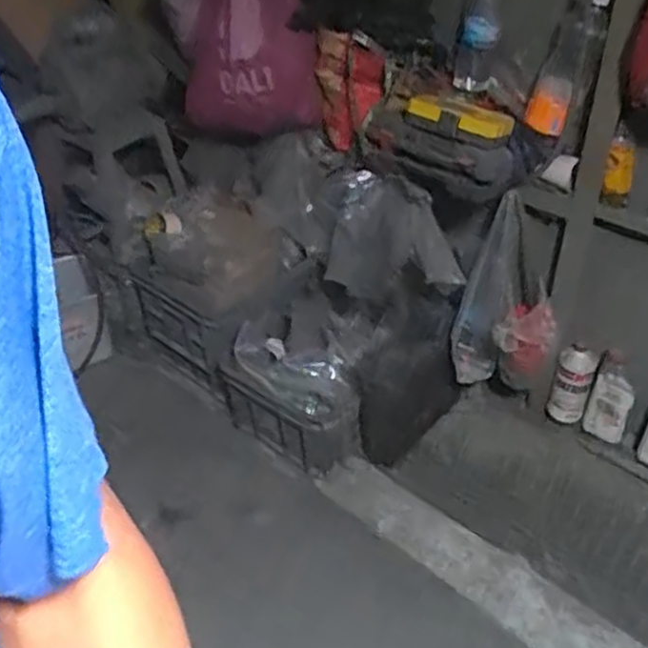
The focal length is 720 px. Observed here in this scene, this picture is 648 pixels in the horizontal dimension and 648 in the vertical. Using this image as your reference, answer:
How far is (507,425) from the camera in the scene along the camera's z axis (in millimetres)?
1689

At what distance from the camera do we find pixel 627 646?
1266 mm

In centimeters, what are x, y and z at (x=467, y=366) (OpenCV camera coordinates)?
(30.4, 9.0, 153.2)

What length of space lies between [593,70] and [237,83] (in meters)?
0.694

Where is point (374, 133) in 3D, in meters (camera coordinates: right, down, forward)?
(0.095, -0.359, 1.364)

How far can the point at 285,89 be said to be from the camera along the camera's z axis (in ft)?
4.772

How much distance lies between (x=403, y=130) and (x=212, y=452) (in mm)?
820

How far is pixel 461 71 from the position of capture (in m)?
1.427

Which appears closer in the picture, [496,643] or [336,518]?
[496,643]

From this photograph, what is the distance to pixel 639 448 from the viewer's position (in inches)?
59.23

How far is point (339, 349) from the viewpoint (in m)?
1.587

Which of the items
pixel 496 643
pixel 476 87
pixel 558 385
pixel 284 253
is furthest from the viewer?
pixel 284 253

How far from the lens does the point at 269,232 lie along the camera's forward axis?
1.710 metres

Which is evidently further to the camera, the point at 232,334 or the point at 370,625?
the point at 232,334

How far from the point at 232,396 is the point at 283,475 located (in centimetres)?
21.5

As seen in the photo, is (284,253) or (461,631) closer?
(461,631)

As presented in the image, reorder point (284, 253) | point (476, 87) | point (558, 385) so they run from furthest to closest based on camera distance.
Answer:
1. point (284, 253)
2. point (558, 385)
3. point (476, 87)

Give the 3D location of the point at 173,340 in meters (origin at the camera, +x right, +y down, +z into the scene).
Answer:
(-0.359, 0.040, 1.734)

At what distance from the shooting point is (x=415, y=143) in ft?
4.315

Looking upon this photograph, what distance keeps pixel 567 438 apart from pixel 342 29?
3.240 ft

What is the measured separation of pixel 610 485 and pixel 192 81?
1243 millimetres

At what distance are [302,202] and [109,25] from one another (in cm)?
58.3

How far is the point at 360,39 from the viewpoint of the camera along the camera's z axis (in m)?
1.316
